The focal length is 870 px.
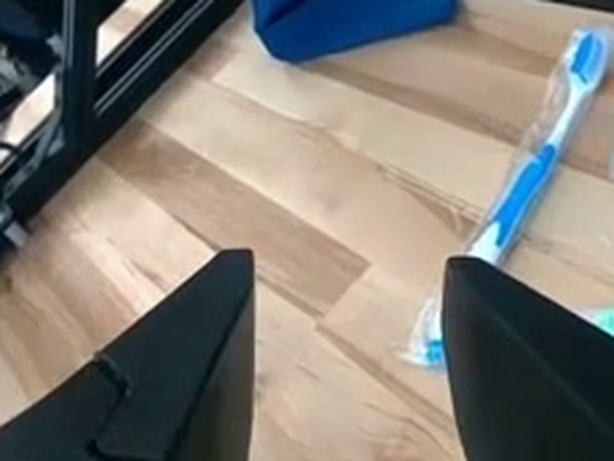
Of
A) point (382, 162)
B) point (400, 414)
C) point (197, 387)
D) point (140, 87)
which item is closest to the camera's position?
point (197, 387)

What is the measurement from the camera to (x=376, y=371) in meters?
0.392

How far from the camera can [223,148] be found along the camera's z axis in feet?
1.867

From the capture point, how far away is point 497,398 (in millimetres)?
88

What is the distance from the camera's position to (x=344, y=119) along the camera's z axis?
0.521 metres

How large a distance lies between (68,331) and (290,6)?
256mm

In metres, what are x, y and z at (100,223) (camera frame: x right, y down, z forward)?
(-0.142, -0.005, 0.595)

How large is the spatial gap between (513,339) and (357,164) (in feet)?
1.331

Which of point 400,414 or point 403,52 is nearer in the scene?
point 400,414

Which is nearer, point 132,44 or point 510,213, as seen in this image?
point 510,213

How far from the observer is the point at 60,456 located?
0.061 m

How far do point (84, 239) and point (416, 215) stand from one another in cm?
25.9

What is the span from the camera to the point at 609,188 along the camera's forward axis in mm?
383

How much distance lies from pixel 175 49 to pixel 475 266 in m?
0.601

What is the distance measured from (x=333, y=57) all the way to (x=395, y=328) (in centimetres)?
22.9

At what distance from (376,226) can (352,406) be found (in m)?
0.100

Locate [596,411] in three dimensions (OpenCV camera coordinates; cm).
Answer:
(2.2, 1.4, 6.9)

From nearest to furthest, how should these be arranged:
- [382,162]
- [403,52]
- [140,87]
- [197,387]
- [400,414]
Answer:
[197,387]
[400,414]
[382,162]
[403,52]
[140,87]

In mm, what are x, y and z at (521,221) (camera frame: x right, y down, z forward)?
(97, -5, 397)

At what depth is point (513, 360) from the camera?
8.3cm

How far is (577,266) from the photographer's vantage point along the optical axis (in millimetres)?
369

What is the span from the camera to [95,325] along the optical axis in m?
0.526

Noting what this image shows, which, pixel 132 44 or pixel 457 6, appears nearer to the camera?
pixel 457 6
